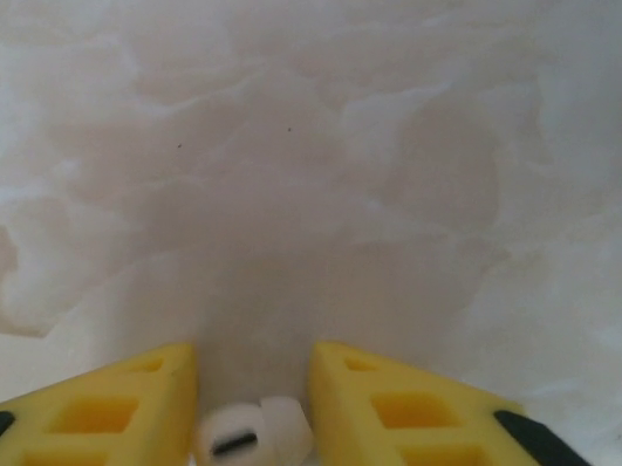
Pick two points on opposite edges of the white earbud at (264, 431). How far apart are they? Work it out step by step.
Physical size ~ 2.2 cm
Endpoints: (197, 431), (311, 431)
Size in pixels = 311 - 197 = 114 px
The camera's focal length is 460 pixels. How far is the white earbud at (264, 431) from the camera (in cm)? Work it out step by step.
Depth = focal length * physical size / size in pixels = 460 * 2.2 / 114 = 8.9 cm
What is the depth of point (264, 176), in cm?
9.0
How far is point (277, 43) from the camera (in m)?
0.088
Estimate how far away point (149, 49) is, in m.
0.089
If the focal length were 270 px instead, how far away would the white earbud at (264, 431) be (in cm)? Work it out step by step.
Depth = focal length * physical size / size in pixels = 270 * 2.2 / 114 = 5.2 cm
